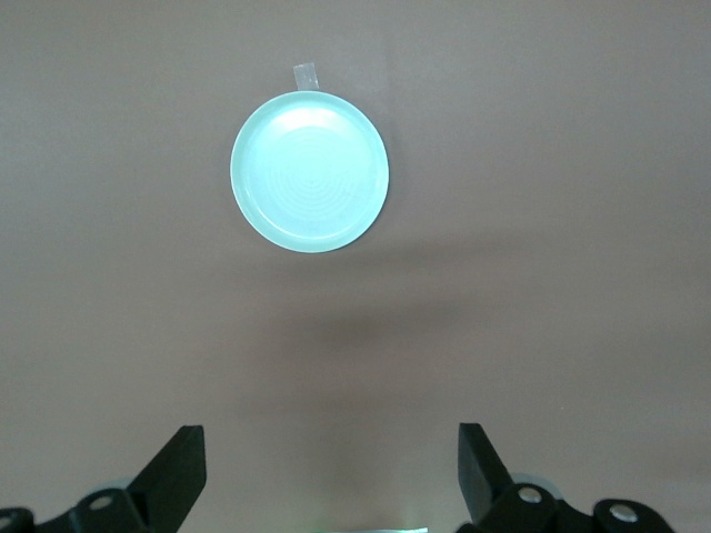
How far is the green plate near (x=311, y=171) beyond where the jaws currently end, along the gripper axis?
14.1 in.
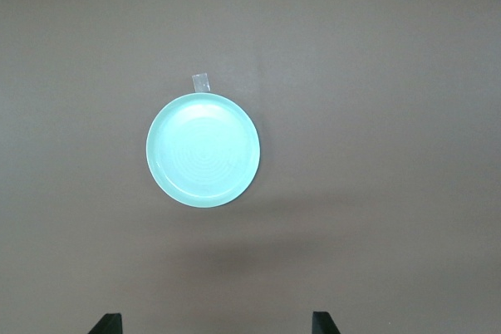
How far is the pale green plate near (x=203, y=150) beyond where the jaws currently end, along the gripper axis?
14.9 in.
